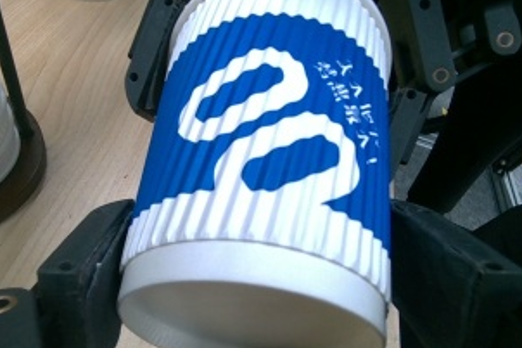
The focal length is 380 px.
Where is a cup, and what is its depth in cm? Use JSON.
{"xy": [254, 293], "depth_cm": 6.0}
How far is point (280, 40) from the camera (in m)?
0.075
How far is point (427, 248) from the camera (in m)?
0.073
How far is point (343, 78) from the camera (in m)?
0.075
